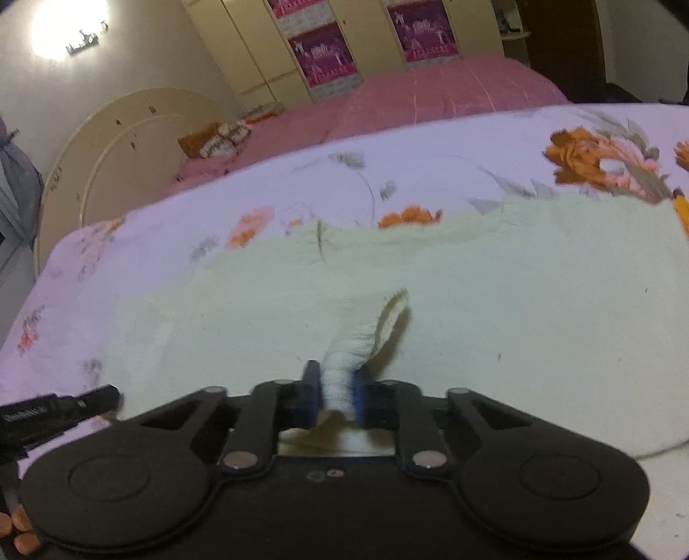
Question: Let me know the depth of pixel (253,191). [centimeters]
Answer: It's about 38.3 centimeters away.

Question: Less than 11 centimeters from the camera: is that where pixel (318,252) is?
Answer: No.

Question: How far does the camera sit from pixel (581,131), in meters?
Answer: It's 0.230 meters away.

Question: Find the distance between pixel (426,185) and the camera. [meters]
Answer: Depth: 0.262 meters.

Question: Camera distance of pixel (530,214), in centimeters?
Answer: 19.4 centimeters or so.

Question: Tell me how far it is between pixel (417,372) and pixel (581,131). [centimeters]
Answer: About 30.9 centimeters.

